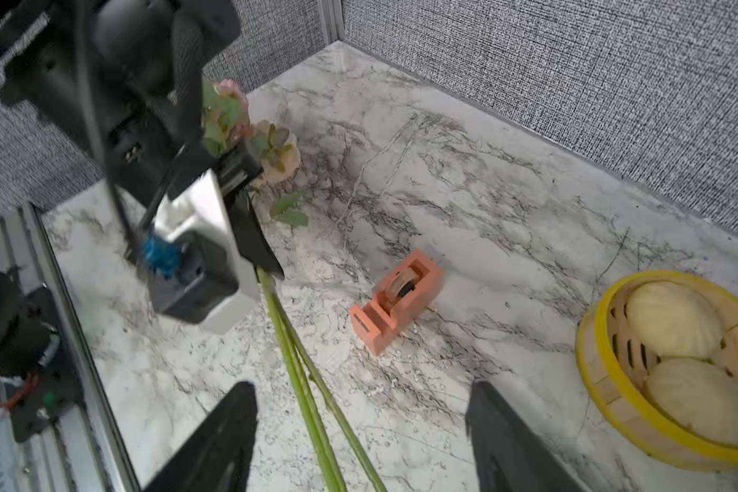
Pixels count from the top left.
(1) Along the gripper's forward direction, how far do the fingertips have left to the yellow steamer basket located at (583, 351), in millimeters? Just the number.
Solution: 222
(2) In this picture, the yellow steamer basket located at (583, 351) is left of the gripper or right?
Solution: right
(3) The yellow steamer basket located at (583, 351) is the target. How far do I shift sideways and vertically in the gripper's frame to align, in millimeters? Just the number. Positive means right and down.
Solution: [240, 223]
